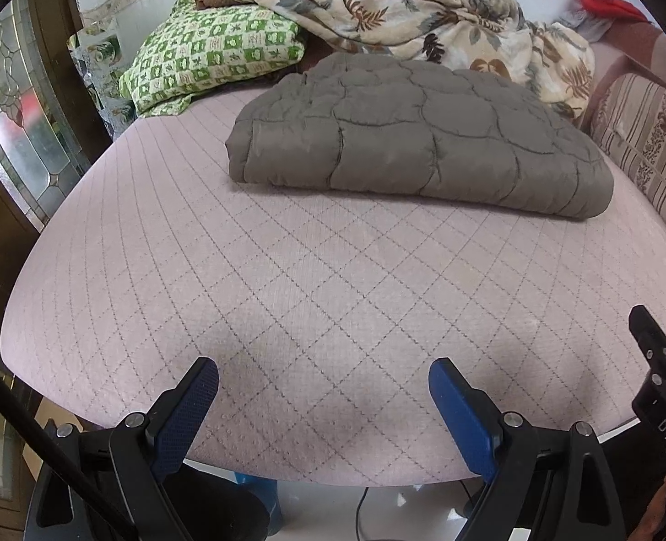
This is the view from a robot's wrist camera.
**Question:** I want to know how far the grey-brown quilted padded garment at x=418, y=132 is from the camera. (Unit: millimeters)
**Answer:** 256

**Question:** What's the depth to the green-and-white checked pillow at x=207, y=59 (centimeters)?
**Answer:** 46.8

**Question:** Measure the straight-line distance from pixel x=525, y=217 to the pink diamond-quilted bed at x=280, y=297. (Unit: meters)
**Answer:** 0.310

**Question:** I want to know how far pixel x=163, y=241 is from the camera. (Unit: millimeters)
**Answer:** 287

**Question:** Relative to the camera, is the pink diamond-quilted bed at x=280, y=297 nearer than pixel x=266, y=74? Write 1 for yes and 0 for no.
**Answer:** 1

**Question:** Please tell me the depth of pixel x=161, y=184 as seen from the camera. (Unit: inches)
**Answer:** 14.5

